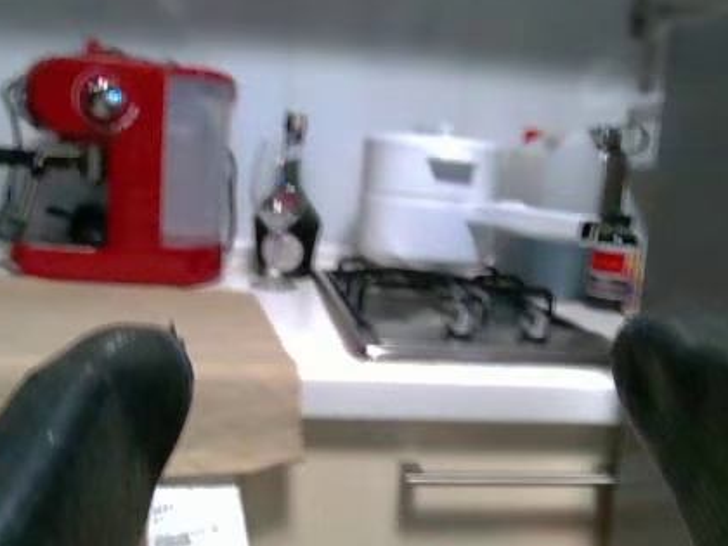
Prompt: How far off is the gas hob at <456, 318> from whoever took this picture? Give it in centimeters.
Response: 63.5 cm

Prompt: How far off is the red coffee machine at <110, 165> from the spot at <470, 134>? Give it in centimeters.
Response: 53.0 cm

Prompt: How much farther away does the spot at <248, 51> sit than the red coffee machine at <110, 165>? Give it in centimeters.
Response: 18.3 cm

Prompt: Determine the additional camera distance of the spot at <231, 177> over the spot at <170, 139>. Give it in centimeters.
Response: 17.2 cm

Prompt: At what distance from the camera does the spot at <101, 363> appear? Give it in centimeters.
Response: 7.8 cm

